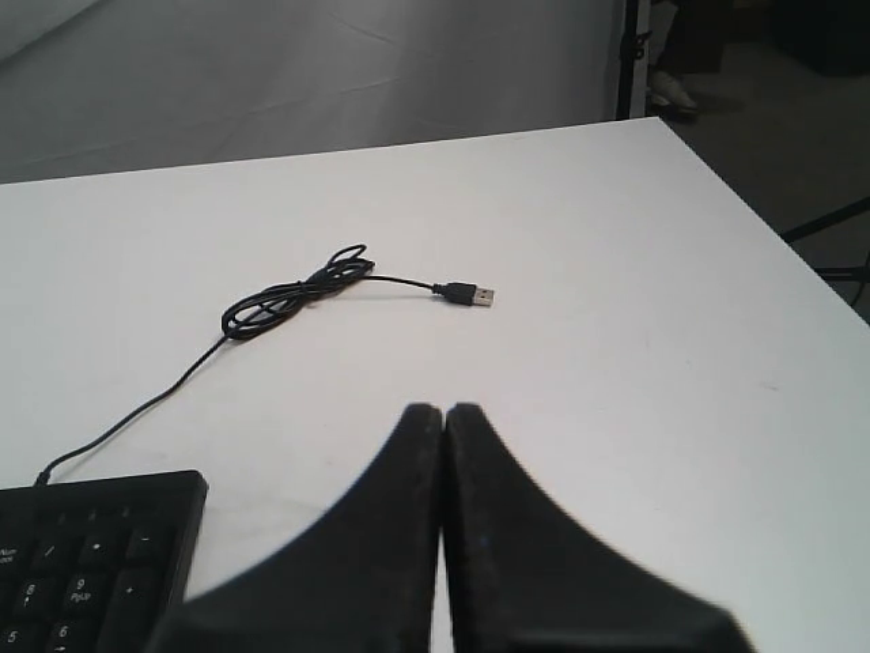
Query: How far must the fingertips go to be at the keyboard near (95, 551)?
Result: 8.1 inches
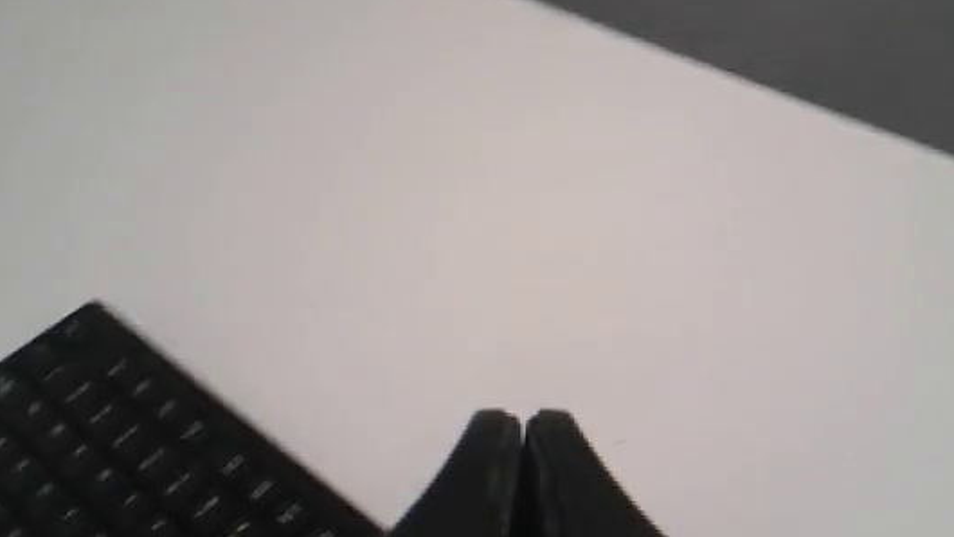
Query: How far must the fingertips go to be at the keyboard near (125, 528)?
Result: 12.0 inches
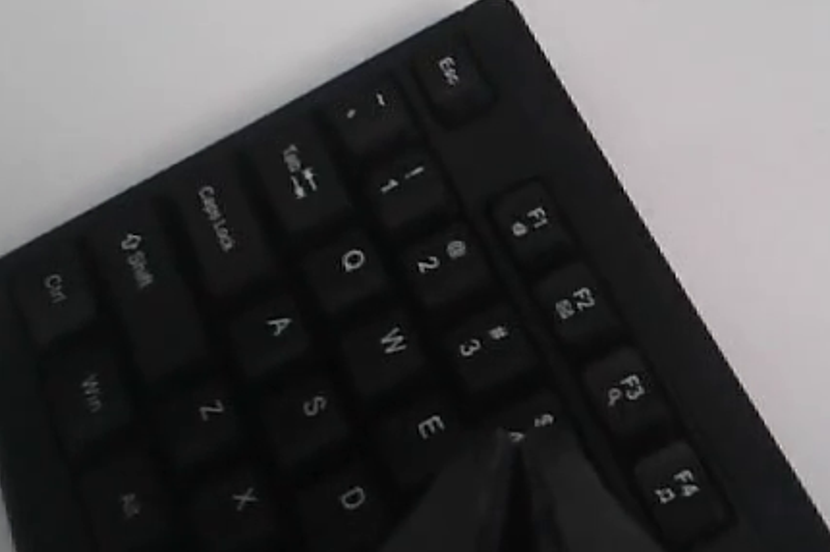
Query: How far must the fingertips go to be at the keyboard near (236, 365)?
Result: 3.7 inches
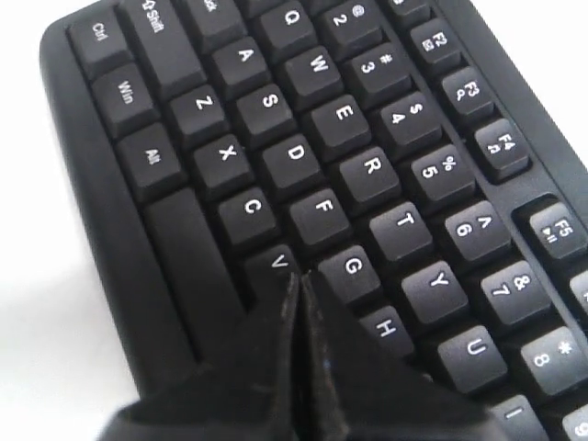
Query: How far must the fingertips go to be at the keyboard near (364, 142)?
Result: 2.4 inches
